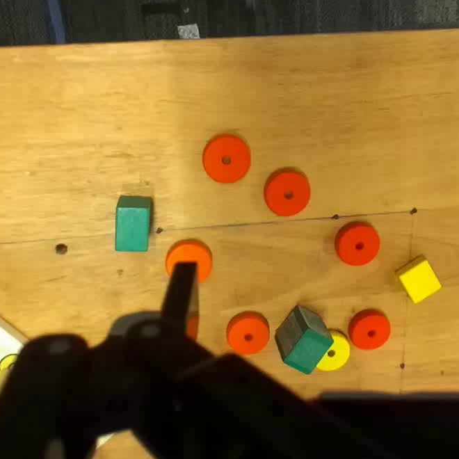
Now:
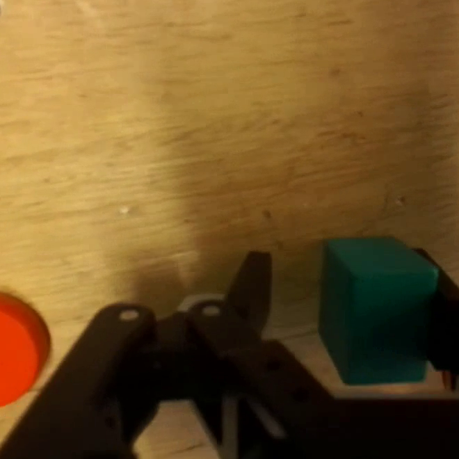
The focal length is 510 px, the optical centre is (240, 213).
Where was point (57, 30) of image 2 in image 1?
[5, 99]
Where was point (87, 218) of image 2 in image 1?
[11, 174]
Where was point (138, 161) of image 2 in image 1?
[35, 154]
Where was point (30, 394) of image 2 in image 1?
out of view
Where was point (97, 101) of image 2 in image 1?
[19, 128]
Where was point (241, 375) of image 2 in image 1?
on the gripper
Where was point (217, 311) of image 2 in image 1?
on the gripper
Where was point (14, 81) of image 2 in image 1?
out of view
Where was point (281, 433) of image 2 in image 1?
on the gripper
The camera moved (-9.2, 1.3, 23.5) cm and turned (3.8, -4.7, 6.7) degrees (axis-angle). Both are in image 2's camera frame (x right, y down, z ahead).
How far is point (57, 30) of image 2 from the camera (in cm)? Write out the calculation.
Match in image 1: (5, 99)
Lens distortion: small
Without the rotation = (5, 99) rotated by (-3.8, 4.7, -6.7) degrees = (47, 162)
Shift in y = 162 - 30 = 132 px
Pixels from centre = 162 - 213 = -51 px
Depth = (focal length · move down - pixels from centre · move ahead) / shift = (510 · 1.3 - (-51) · 23.5) / 132 = (663 - (-1198.5)) / 132 = 1861.5 / 132 = 14.1 cm
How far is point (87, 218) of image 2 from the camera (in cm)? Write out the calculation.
Match in image 1: (11, 174)
Lens distortion: small
Without the rotation = (11, 174) rotated by (-3.8, 4.7, -6.7) degrees = (59, 232)
Shift in x = 59 - 87 = -28 px
Pixels from centre = 59 - 240 = -181 px
Depth = (focal length · move right - pixels from centre · move ahead) / shift = (510 · (-9.2) - (-181) · 23.5) / (-28) = (-4692 - (-4253.5)) / (-28) = -438.5 / (-28) = 15.7 cm
